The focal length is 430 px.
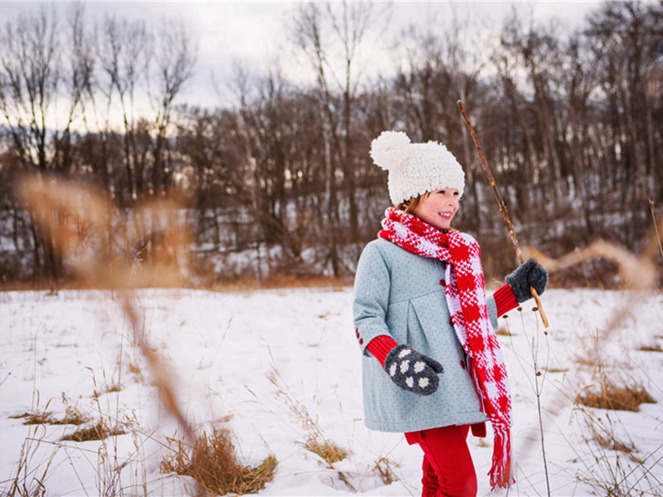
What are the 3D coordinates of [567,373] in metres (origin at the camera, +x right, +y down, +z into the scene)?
(2.18, 1.15, 3.98)

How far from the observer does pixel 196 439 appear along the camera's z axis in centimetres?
237

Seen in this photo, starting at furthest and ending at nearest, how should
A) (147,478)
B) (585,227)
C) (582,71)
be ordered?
1. (582,71)
2. (585,227)
3. (147,478)

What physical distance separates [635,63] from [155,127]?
72.2ft

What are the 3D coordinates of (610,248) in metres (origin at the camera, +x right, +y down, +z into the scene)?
(8.47, -0.01, 13.09)

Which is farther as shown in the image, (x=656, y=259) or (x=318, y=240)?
(x=318, y=240)

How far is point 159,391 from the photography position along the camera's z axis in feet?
9.74

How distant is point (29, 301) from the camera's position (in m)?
7.93

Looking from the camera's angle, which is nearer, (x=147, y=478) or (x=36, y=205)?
(x=147, y=478)

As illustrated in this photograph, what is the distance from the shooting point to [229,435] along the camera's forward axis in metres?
2.71

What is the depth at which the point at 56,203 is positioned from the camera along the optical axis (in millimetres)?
6863

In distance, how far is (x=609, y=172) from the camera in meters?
26.7

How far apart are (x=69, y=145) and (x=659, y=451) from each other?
22418 mm

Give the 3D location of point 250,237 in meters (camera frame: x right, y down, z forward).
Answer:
(-4.24, -0.59, 22.58)

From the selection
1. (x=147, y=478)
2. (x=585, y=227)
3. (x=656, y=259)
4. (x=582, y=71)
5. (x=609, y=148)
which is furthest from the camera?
(x=609, y=148)

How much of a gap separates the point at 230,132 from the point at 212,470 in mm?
23163

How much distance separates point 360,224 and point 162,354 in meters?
15.9

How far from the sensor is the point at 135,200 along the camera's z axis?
1658cm

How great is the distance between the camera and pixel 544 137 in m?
22.8

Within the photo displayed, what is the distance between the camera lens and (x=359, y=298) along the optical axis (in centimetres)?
164

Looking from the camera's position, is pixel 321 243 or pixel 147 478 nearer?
pixel 147 478

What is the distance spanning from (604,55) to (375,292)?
24.9m

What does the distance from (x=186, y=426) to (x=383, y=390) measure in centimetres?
145
